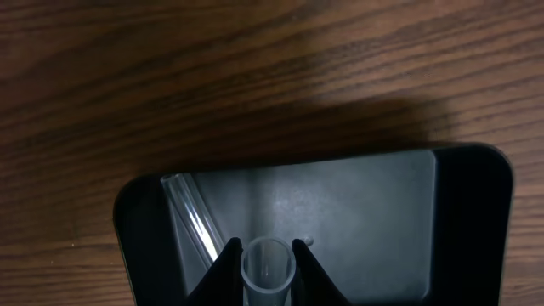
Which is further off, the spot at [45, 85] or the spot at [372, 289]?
The spot at [372, 289].
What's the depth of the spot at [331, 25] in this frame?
151 millimetres.
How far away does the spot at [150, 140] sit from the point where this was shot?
160 millimetres.
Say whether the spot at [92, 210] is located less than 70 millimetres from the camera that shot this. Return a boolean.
False
